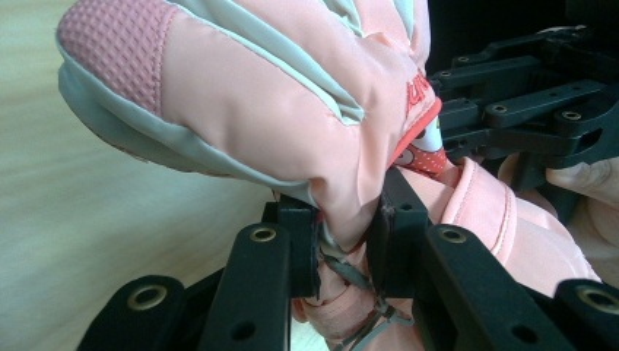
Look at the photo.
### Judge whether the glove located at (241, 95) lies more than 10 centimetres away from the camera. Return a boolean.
False

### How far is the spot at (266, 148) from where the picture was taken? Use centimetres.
7.0 centimetres

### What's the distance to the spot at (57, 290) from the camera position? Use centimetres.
16.7 centimetres

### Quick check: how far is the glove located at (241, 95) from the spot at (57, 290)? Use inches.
6.9 inches

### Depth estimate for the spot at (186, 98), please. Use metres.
0.064 metres

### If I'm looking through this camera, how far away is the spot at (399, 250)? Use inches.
3.1 inches

